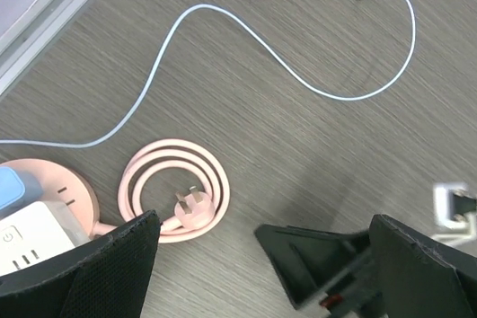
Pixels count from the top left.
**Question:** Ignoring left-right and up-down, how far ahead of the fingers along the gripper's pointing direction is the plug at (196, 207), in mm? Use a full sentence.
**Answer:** To be level with the plug at (196, 207), the gripper must still advance 113 mm.

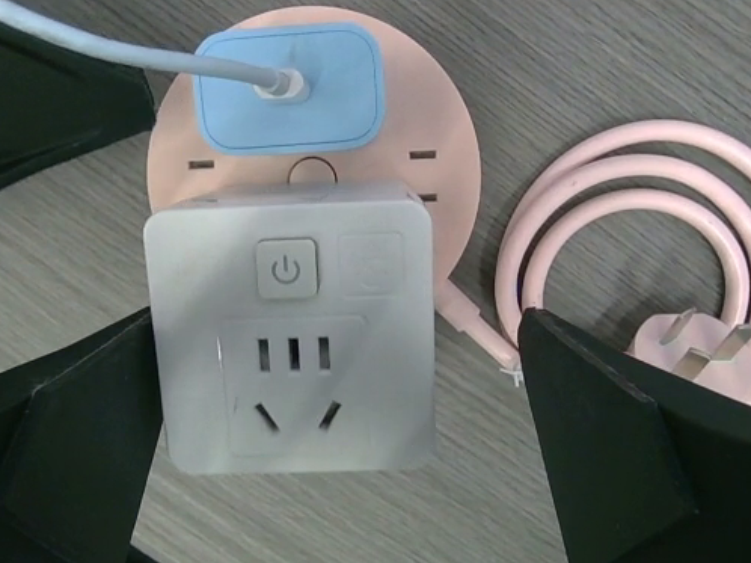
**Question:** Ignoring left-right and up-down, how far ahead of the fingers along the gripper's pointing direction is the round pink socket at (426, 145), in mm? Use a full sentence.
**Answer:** To be level with the round pink socket at (426, 145), the gripper must still advance 53 mm.

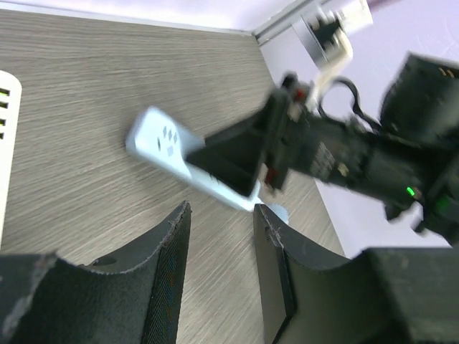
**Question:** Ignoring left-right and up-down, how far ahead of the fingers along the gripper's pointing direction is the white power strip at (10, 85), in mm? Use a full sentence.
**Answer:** To be level with the white power strip at (10, 85), the gripper must still advance 87 mm.

